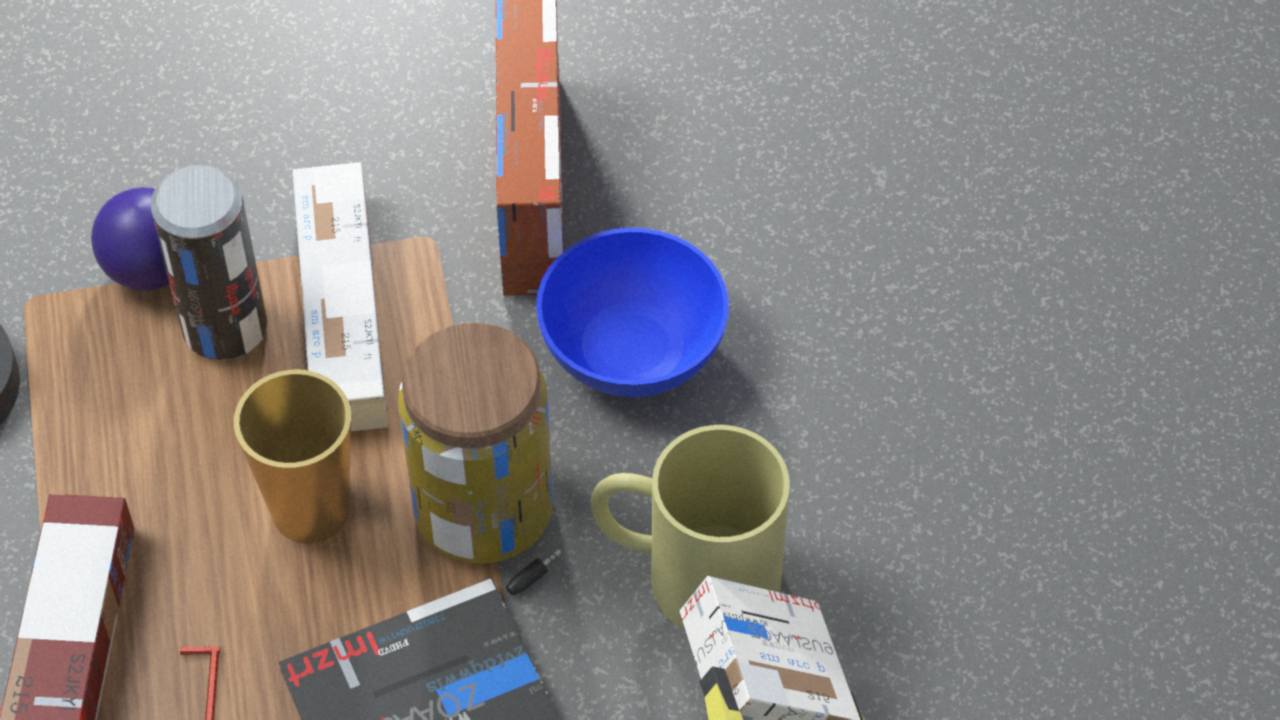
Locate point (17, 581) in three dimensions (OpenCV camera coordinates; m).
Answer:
(-0.364, 0.130, 1.542)

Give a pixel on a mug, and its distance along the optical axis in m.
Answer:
(707,501), 1.536 m

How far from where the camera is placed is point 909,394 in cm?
161.6

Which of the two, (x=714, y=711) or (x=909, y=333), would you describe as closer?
(x=714, y=711)

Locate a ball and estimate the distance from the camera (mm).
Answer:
[129, 241], 1610 mm

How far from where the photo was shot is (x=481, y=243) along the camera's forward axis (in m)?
1.681

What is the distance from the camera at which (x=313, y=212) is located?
5.412 feet

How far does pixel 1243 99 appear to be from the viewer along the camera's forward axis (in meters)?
1.749

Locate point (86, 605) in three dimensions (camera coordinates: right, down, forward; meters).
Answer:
(-0.313, 0.139, 1.491)

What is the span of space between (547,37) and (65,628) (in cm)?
47.4

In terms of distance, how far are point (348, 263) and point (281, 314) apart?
0.058 meters

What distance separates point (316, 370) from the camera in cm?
158.2

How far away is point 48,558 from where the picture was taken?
1508 mm

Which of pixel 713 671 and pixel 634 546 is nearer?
pixel 713 671

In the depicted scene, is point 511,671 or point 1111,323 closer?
point 511,671

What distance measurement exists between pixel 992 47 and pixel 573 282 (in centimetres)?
35.1

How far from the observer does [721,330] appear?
1587 millimetres

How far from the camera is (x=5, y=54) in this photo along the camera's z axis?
1.771m

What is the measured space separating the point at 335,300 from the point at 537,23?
21.9 cm
